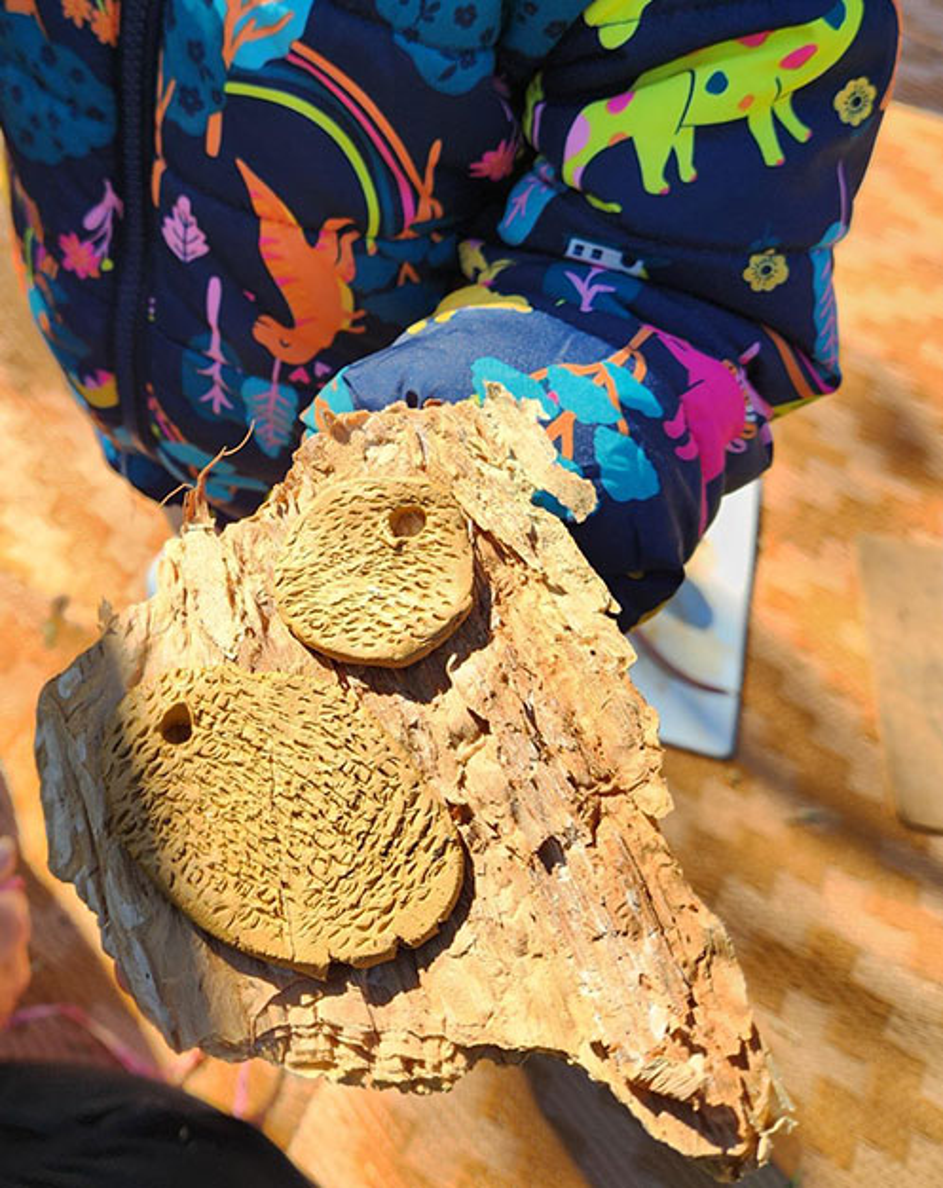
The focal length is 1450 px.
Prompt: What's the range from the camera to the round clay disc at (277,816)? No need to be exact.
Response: 35 centimeters or so.

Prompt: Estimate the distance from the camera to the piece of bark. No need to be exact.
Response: 36 centimeters.

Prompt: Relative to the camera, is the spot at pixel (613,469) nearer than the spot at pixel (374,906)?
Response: no

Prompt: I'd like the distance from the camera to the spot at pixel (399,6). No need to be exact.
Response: It's 42 centimeters away.

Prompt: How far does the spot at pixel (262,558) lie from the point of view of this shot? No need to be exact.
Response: Its depth is about 39 centimeters.

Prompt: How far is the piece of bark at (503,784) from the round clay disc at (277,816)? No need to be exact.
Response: 6 centimeters or so.

